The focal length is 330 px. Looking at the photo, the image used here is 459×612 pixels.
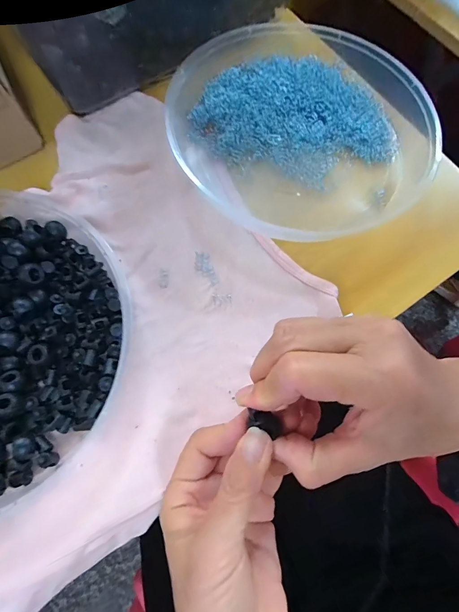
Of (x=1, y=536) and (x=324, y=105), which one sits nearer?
(x=1, y=536)

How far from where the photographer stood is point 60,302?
0.261m

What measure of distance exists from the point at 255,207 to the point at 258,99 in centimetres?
10.9

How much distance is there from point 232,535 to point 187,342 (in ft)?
0.449

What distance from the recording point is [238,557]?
162 mm

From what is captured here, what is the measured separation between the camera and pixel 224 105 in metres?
0.310

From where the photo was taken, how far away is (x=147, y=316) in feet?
0.877

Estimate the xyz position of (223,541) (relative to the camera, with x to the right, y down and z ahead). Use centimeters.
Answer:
(-0.3, 11.3, 15.9)

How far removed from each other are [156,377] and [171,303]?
0.200ft

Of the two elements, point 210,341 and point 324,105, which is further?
point 324,105

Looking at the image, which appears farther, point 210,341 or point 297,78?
point 297,78

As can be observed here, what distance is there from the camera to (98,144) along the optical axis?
1.029ft

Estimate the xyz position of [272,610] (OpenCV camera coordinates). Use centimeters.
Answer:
(2.2, 15.9, 17.2)

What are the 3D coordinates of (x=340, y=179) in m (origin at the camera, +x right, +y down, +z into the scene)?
(0.102, -0.116, 0.304)

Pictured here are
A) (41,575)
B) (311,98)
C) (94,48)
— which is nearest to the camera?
(41,575)

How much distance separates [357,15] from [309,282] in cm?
67.0

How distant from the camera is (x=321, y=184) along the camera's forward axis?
0.983 feet

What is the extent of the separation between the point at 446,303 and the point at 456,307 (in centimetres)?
2.7

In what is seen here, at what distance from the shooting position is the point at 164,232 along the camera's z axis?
291 millimetres

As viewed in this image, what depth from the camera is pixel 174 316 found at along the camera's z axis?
0.270 m

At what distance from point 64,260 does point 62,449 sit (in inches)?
5.63

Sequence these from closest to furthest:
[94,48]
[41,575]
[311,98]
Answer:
[41,575] < [94,48] < [311,98]

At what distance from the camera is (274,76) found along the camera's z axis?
0.320 m
